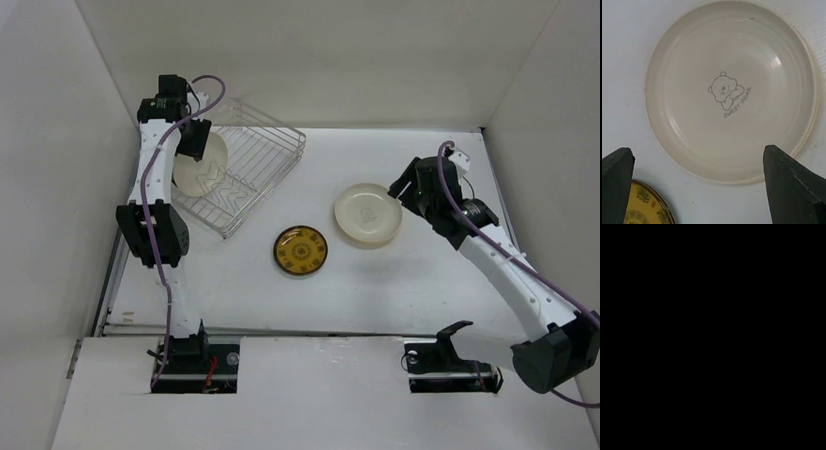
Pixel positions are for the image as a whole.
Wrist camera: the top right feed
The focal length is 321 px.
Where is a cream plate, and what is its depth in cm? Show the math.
Location: (731, 88)
Endpoints: (669, 29), (794, 154)
Size in pixels = √((794 − 669)² + (154 − 29)²) = 177 px
Real size ≈ 20.0 cm
Depth = focal length × real size / size in pixels = 321 × 20.0 / 177 = 36.3 cm
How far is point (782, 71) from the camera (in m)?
0.336
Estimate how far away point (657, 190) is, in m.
0.419
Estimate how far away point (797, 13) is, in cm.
34.3
